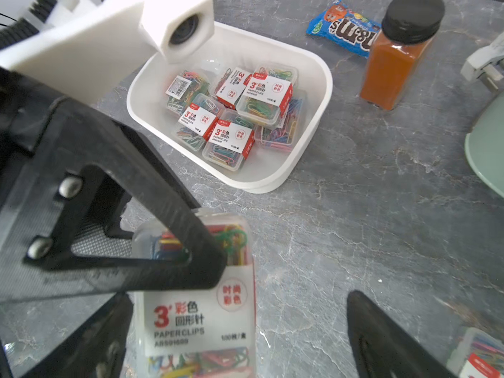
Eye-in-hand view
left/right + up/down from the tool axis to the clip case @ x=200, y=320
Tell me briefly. Roughly 1.7 centimeters left and 1.2 centimeters down.
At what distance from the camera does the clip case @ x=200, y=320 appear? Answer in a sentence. It's about 10.0 centimeters away.
